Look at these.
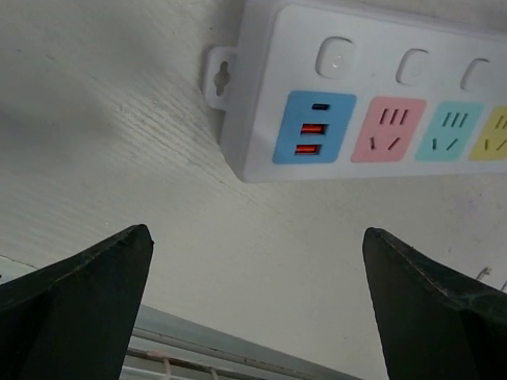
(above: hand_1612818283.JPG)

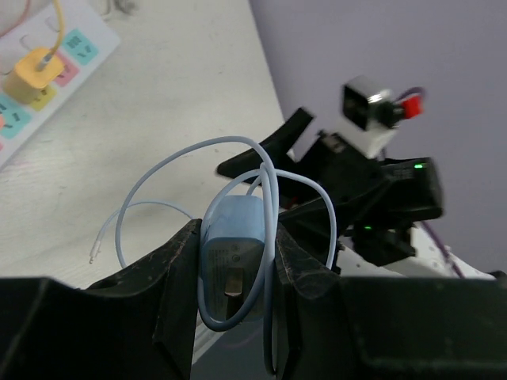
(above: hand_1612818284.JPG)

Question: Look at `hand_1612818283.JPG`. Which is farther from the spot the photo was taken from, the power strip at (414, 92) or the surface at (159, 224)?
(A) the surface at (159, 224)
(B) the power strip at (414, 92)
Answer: A

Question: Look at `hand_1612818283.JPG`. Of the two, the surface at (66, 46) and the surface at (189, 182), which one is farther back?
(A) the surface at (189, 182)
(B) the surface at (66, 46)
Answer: A

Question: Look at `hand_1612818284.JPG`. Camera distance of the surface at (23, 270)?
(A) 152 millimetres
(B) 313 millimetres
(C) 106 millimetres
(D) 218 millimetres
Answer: B

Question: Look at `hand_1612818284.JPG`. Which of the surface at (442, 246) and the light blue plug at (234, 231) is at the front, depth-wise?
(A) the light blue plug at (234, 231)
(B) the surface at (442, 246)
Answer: A

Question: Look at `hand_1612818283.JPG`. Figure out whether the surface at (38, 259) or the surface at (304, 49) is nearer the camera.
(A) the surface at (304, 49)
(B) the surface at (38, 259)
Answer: A

